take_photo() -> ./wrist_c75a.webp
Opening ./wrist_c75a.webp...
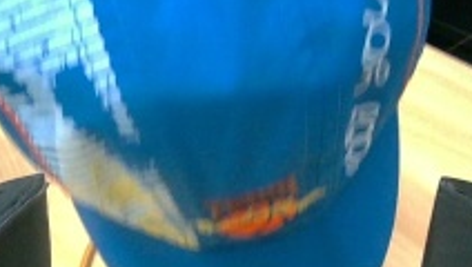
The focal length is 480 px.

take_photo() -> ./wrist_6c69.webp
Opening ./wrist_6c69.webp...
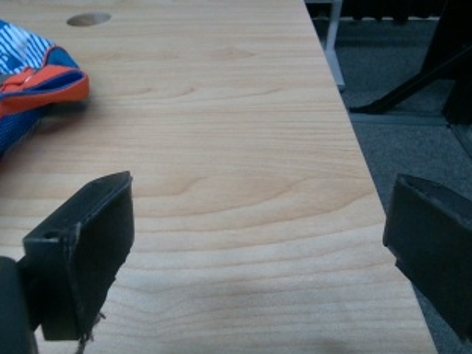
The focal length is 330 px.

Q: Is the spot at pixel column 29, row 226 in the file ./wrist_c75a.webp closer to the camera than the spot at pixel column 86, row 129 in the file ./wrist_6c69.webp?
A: yep
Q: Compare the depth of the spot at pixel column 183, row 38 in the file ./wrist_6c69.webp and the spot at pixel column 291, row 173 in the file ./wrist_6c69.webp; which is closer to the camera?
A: spot at pixel column 291, row 173 in the file ./wrist_6c69.webp
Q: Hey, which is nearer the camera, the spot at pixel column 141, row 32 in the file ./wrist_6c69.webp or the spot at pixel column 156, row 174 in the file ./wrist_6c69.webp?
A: spot at pixel column 156, row 174 in the file ./wrist_6c69.webp
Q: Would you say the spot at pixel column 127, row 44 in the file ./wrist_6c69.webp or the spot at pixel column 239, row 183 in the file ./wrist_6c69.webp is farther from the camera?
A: spot at pixel column 127, row 44 in the file ./wrist_6c69.webp
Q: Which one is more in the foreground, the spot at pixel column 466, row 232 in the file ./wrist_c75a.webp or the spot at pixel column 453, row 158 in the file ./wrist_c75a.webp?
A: spot at pixel column 466, row 232 in the file ./wrist_c75a.webp
